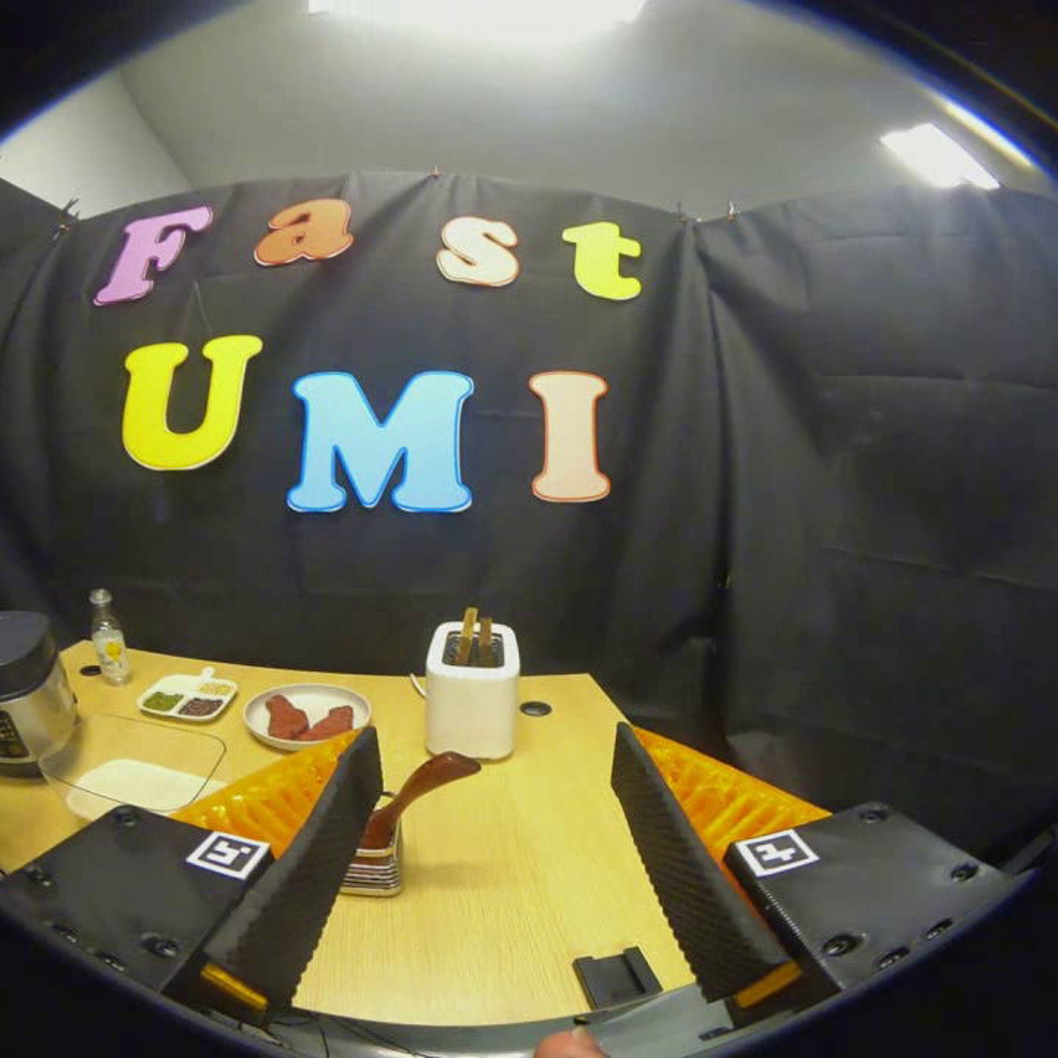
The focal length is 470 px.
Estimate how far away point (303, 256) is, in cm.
80.0
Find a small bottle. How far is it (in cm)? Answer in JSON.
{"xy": [105, 629], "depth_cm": 60.3}
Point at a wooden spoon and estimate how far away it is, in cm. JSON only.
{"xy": [444, 766], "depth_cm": 31.0}
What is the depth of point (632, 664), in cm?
102.5
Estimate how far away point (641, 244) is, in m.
0.976
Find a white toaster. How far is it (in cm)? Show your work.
Pixel: (470, 688)
Edge pixels: (427, 689), (518, 692)
Apparent size = √((518 - 427)² + (692 - 689)²) = 91 px
True size ≈ 12.1 cm
Distance from the camera = focal length × true size / apparent size = 470 × 12.1 / 91 = 62.5 cm
